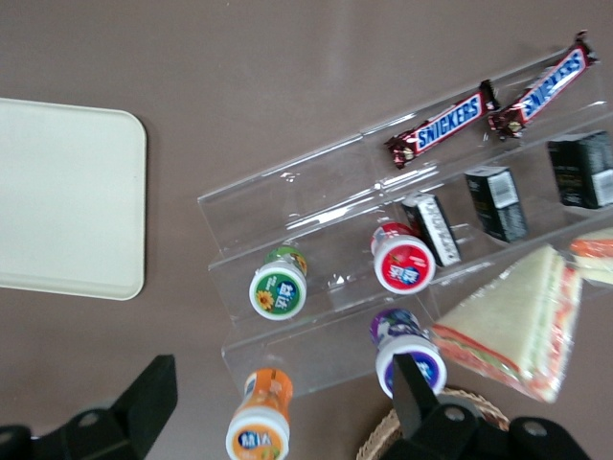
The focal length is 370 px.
The spot at pixel (68, 269) appears at a camera distance of 21.1in.
The straight-line distance between the spot at pixel (547, 256) and the spot at pixel (487, 178) is 3.7in.
The spot at pixel (547, 256) is at a depth of 13.8in.
Subtracting the depth of the spot at pixel (434, 117) from that of the spot at pixel (207, 289) gives 3.7in.
Looking at the spot at pixel (487, 178) and the spot at pixel (415, 356), what sits nearer the lens is the spot at pixel (415, 356).
